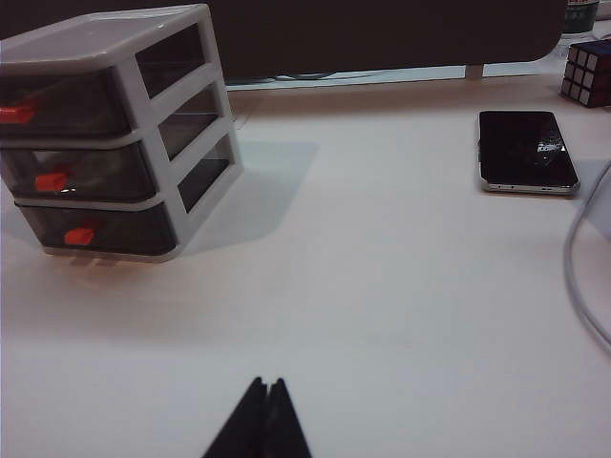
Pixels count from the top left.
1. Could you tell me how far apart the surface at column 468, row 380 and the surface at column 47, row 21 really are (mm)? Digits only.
760
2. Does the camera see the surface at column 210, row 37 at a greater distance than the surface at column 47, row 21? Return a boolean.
false
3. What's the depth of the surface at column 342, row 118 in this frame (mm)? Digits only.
563
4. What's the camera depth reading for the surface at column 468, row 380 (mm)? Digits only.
238
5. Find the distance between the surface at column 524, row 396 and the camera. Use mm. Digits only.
228
